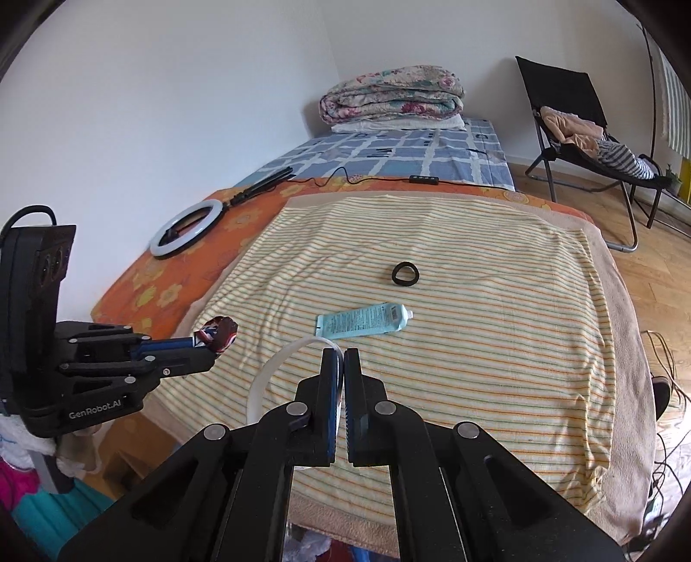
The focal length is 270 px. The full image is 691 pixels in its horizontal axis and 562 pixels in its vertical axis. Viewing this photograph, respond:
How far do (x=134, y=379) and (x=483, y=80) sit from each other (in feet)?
6.224

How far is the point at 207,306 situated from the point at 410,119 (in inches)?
48.26

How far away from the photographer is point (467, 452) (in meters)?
0.056

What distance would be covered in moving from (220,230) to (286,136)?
2.766 feet

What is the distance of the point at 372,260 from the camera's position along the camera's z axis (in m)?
0.366

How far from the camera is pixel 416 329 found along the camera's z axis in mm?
274

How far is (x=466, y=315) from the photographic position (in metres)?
0.270

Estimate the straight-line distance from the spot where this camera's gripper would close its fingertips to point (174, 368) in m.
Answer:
0.109

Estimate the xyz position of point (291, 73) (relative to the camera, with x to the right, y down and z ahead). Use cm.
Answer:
(-25.8, -114.3, 106.7)

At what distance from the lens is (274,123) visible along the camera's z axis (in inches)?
42.36

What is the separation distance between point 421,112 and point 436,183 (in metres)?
0.791

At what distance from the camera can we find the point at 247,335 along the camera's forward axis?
313mm

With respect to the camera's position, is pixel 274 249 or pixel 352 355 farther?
pixel 274 249

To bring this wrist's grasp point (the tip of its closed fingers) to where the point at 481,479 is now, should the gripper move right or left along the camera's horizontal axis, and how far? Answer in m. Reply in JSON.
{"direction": "right", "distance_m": 0.034}

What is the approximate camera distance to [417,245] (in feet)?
1.200

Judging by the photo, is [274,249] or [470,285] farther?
[274,249]

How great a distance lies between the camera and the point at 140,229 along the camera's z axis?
2.140 ft

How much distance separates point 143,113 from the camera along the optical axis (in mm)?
533

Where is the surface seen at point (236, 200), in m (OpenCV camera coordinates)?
(-0.290, -0.242, 0.677)

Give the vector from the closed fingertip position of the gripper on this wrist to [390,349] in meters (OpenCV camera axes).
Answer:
(0.050, 0.027, 0.133)

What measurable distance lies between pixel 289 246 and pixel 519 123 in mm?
1680

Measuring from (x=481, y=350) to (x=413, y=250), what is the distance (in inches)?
6.88

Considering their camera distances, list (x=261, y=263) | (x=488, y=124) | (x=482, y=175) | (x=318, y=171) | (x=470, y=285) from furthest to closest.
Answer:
(x=488, y=124) → (x=318, y=171) → (x=482, y=175) → (x=261, y=263) → (x=470, y=285)

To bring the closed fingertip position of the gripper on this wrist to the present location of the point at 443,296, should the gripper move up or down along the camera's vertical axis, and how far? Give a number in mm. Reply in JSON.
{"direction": "up", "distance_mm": 25}

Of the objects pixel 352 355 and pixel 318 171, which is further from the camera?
pixel 318 171

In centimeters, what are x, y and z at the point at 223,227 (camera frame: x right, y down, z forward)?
(-29.0, -14.8, 60.3)

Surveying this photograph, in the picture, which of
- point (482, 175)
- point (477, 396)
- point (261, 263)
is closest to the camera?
point (477, 396)
